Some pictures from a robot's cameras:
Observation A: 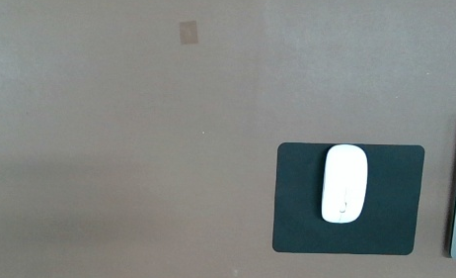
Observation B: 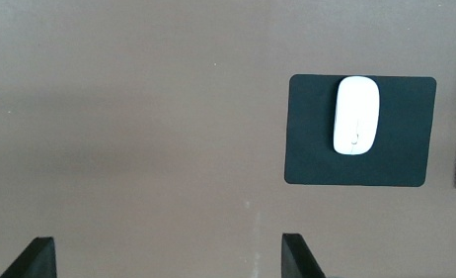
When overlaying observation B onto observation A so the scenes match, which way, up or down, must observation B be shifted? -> down
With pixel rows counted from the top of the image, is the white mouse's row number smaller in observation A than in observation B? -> no
